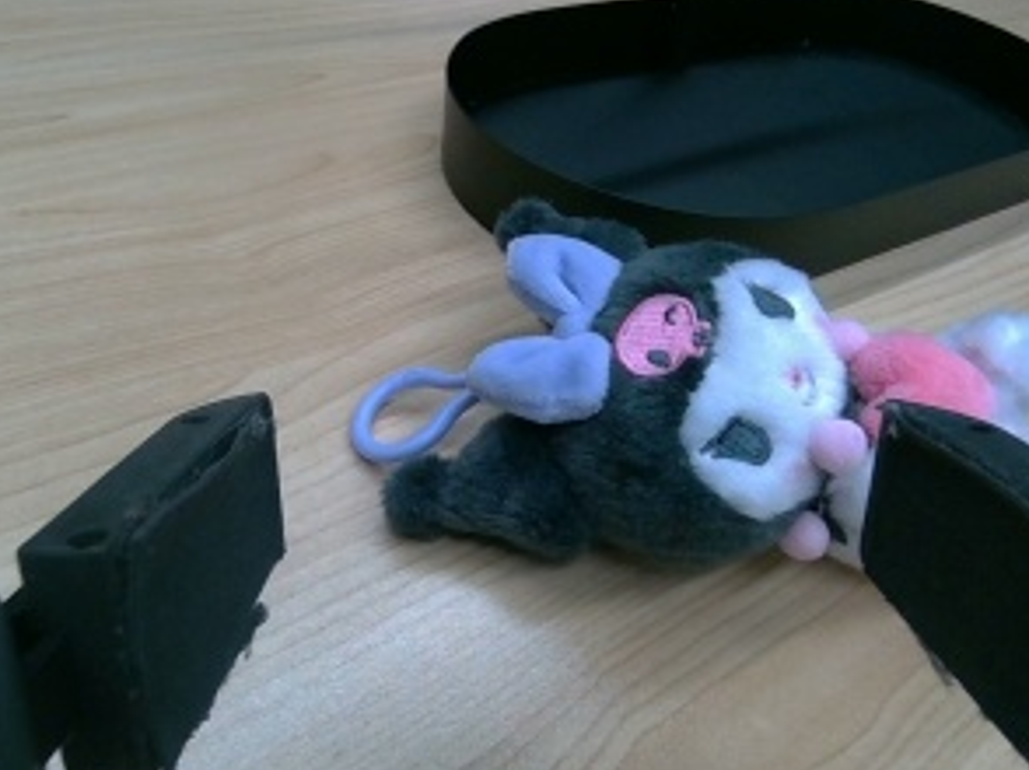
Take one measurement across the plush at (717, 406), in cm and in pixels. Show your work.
Physical size ≈ 6.6 cm
Edge pixels: (693, 566), (742, 248)
Apparent size = √((742 - 693)² + (566 - 248)²) = 322 px
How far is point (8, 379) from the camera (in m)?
0.184
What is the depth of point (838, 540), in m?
0.153
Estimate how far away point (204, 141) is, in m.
0.270
